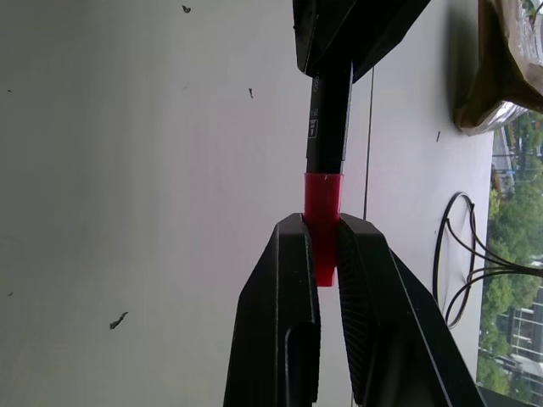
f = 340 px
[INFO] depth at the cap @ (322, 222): 9.5 centimetres
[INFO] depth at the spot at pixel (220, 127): 15.0 centimetres
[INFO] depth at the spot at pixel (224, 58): 15.0 centimetres
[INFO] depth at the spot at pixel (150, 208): 12.7 centimetres
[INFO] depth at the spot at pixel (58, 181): 10.3 centimetres
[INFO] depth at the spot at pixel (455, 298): 44.9 centimetres
